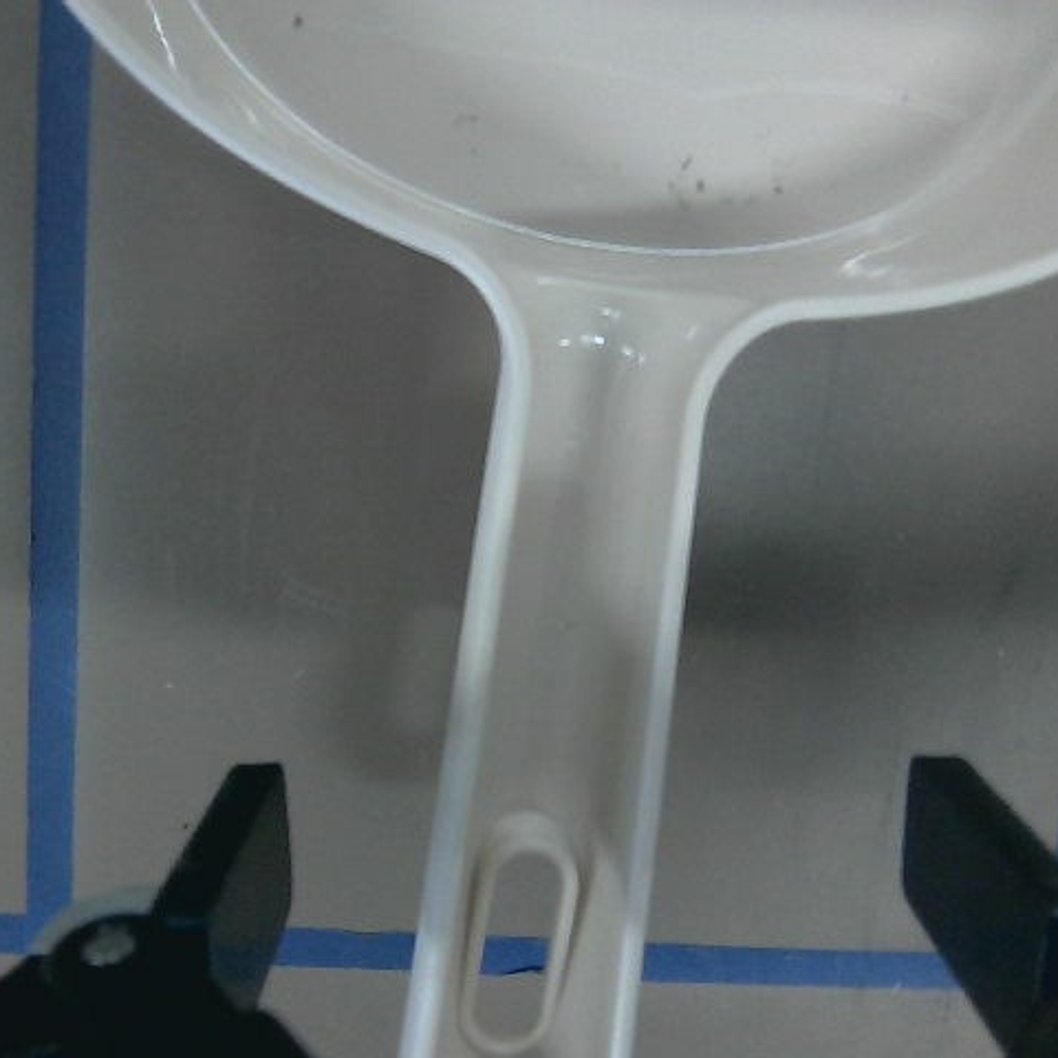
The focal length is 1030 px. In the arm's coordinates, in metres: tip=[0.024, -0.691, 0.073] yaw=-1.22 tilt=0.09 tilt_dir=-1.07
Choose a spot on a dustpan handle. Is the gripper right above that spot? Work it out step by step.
Dustpan handle: at (569, 664)
Where the gripper would land: (594, 776)
Offset right in the picture ≈ -0.005 m
Offset up in the picture ≈ 0.019 m
Picture right, in the arm's axes = (cos(yaw), sin(yaw)) = (cos(-1.22), sin(-1.22)) = (0.344, -0.939)
Picture up, in the arm's axes = (-sin(yaw), cos(yaw)) = (0.939, 0.344)
Move = offset right * picture right + offset up * picture up = -0.005 * (0.344, -0.939) + 0.019 * (0.939, 0.344) = (0.016, 0.011) m
Goal = tip + move = (0.024, -0.691) + (0.016, 0.011) = (0.040, -0.680) m
Length of the move = sqrt(0.016^2 + 0.011^2) = 0.019 m
Lined up (within 0.02 m)? 0.019 < 0.02, so yes
